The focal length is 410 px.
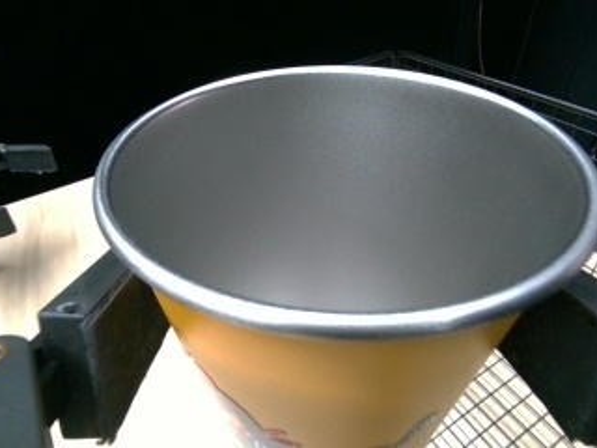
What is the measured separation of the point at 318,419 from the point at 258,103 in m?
0.070

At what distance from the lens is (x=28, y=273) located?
38.3 cm

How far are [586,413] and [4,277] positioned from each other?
18.10 inches

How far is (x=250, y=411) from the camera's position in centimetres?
6.8

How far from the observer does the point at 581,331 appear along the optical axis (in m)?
0.069

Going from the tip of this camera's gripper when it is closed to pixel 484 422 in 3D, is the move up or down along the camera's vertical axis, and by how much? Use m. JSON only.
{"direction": "down", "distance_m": 0.113}

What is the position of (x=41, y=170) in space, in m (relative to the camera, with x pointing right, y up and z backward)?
(-0.239, 0.050, -0.366)

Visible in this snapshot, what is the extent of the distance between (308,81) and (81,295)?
0.069 metres

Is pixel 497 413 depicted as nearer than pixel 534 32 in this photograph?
Yes

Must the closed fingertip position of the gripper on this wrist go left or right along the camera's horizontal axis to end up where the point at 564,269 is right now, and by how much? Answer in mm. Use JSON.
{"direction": "right", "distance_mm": 29}

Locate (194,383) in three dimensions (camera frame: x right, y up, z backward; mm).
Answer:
(-74, -113, -284)

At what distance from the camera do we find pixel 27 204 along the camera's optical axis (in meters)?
0.476

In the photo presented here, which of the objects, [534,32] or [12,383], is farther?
[534,32]

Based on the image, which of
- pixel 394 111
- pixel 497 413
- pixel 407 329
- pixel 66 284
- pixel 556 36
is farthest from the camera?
pixel 556 36

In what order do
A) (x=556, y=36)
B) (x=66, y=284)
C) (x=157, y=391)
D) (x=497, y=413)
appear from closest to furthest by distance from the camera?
(x=497, y=413)
(x=157, y=391)
(x=66, y=284)
(x=556, y=36)

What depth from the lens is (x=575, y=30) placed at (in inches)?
50.23

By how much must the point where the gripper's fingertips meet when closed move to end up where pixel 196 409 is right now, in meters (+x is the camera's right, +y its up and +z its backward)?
(-0.074, -0.117, -0.157)

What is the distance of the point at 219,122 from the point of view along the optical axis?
9.3cm

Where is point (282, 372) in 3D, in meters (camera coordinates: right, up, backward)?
(-0.002, -0.020, -0.054)

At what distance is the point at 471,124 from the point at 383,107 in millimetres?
20

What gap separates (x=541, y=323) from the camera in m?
0.077

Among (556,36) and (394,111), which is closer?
(394,111)

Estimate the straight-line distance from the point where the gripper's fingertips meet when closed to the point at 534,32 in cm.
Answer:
157.9

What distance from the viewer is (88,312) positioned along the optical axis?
2.47 inches

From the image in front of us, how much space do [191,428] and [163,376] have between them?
1.85 inches

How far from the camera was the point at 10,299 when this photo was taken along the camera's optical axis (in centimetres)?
35.9

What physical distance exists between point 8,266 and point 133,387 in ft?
1.341
